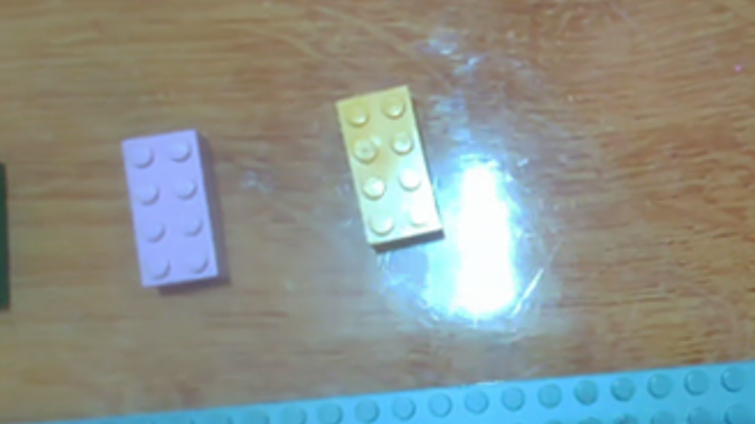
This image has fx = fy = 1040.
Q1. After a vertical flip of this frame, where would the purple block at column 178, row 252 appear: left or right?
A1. left

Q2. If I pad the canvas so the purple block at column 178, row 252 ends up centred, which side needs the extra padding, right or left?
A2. left

